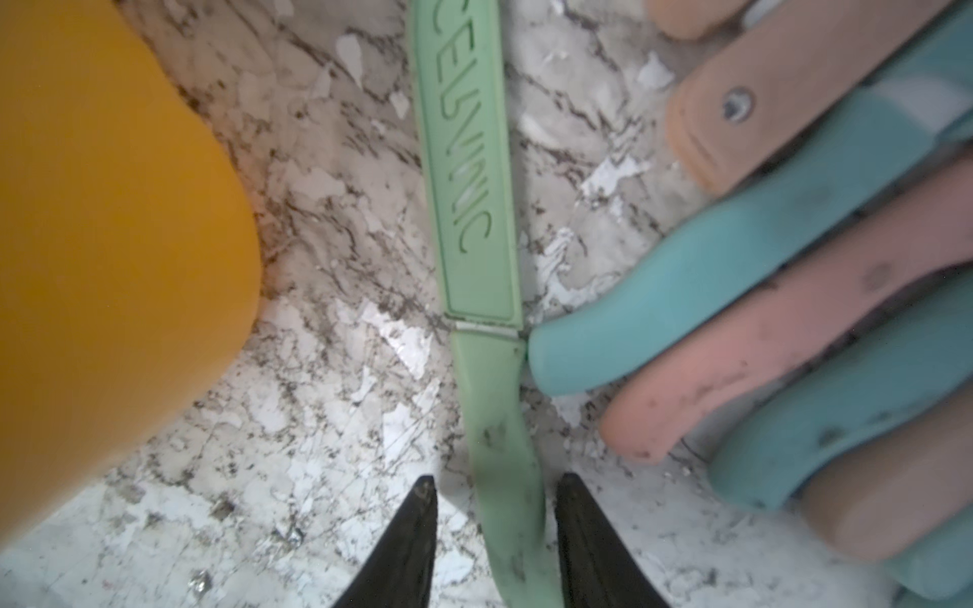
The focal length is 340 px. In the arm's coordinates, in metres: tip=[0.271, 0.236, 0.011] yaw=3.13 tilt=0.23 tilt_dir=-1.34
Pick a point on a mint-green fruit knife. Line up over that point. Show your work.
Mint-green fruit knife: at (454, 28)
Going straight down, the gripper lands at: (491, 496)
Offset right in the picture ≈ -0.009 m
Offset up in the picture ≈ 0.104 m
Picture right, in the arm's axes = (cos(yaw), sin(yaw)) = (cos(3.13), sin(3.13)) = (-1.000, 0.012)
Picture up, in the arm's axes = (-sin(yaw), cos(yaw)) = (-0.012, -1.000)
Move = offset right × picture right + offset up × picture up = -0.009 × (-1.000, 0.012) + 0.104 × (-0.012, -1.000) = (0.008, -0.104) m
New position = tip + move = (0.271, 0.236) + (0.008, -0.104) = (0.279, 0.132) m
Length of the move = √(0.008² + (-0.104)²) = 0.104 m
Lined up already (within 0.02 m)? 0.104 ≥ 0.02, so no
